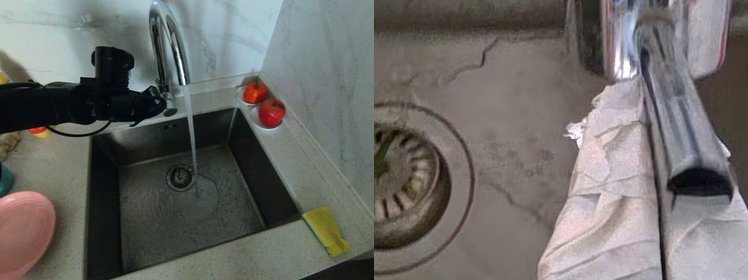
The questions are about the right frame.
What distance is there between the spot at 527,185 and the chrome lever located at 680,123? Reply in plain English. About 359 mm apart.
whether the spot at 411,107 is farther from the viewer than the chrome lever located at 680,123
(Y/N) Y
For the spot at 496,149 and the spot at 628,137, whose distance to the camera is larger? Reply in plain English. The spot at 496,149 is deeper.
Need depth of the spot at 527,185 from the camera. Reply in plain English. Estimated at 470 mm.
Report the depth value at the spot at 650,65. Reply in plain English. It's about 138 mm away.
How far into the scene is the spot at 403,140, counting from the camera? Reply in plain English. The camera is 421 mm from the spot at 403,140.
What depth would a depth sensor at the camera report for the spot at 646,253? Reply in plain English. That's 98 mm.
